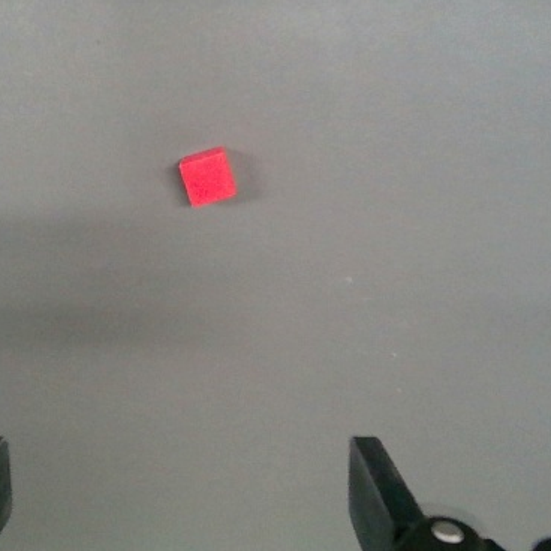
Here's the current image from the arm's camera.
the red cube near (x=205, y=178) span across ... 1.6 inches
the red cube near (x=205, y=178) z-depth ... 18.5 inches
